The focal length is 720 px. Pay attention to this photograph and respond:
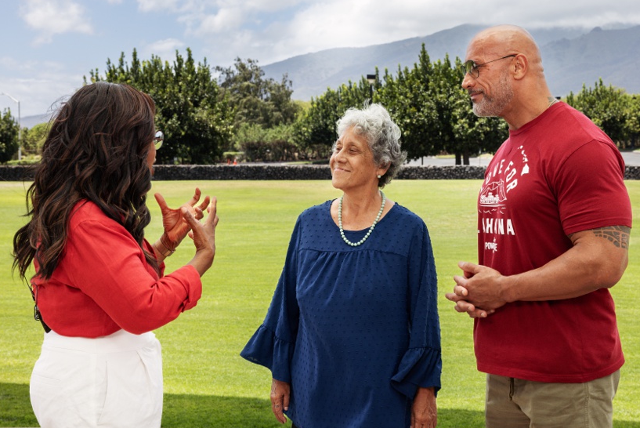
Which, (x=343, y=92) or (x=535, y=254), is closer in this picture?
(x=535, y=254)

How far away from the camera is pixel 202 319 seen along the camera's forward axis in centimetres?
861

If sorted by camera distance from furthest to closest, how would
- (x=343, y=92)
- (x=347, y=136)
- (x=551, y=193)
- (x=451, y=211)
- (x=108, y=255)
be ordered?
(x=343, y=92) → (x=451, y=211) → (x=347, y=136) → (x=551, y=193) → (x=108, y=255)

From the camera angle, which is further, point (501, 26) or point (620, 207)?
point (501, 26)

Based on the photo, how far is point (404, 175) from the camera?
123 ft

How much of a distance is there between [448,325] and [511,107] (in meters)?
5.82

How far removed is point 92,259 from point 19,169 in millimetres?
40356

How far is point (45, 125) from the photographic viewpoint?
7.81 ft

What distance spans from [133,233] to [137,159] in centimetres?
23

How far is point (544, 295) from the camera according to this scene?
7.87 ft

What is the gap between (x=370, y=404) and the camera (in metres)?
2.64

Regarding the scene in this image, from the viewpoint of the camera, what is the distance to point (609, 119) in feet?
202

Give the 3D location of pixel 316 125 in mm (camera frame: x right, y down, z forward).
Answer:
(-304, -8762, 71218)

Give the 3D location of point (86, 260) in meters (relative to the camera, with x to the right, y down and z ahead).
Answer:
(-0.66, 0.13, 2.05)

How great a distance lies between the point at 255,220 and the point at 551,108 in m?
18.4

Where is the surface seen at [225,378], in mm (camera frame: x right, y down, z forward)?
(-811, 1417, 6191)

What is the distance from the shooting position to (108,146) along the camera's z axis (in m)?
2.14

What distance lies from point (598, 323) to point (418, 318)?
2.10 feet

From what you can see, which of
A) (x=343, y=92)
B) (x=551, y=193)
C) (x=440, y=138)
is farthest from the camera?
(x=343, y=92)

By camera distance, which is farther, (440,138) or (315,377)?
(440,138)

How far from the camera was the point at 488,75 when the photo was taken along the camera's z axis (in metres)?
2.65

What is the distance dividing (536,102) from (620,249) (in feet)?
2.08

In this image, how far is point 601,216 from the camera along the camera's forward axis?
7.56 feet
